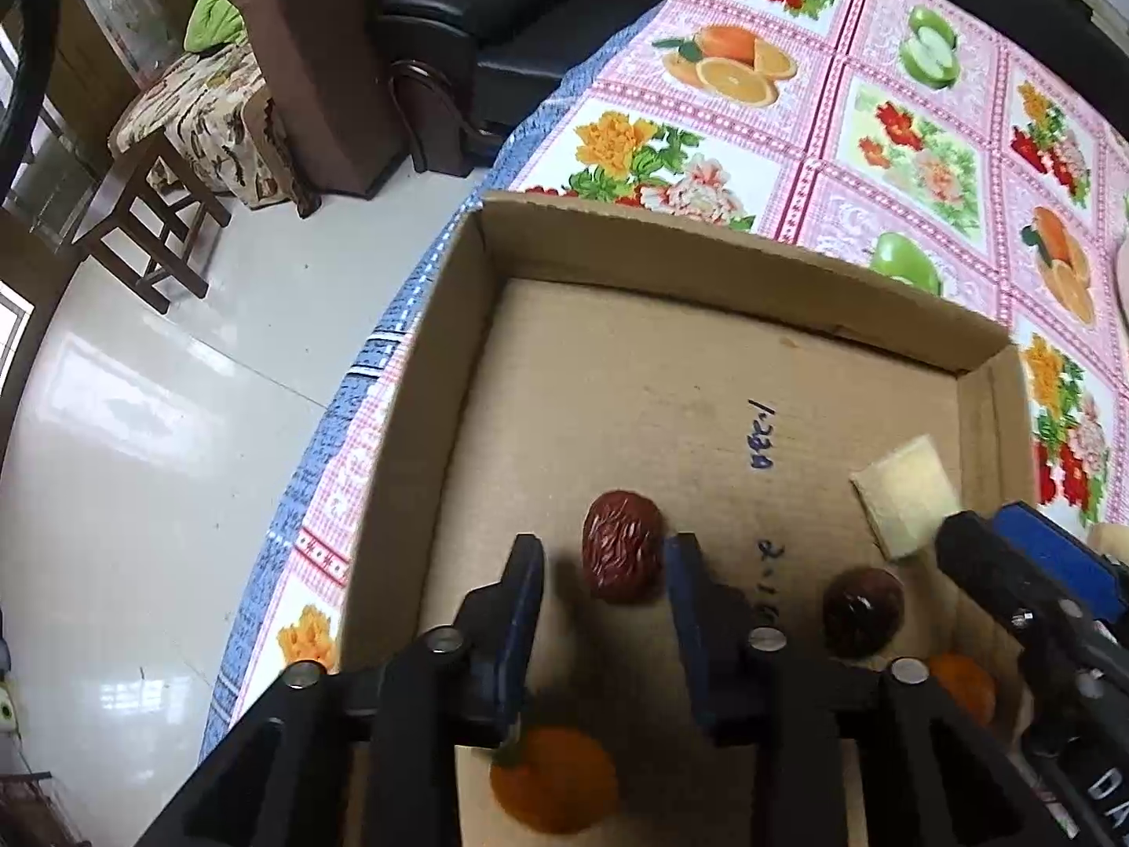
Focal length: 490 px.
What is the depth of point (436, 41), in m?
0.745
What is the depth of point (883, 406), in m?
0.161
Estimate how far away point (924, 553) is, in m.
0.145
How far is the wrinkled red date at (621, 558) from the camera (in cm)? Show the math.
Actual size ≈ 3.2 cm
Endpoints: (616, 604), (629, 490)
Size in the image = √((629 - 616)² + (604 - 490)²) = 115 px
Depth = focal length × actual size / size in the image = 490 × 3.2 / 115 = 13.6 cm
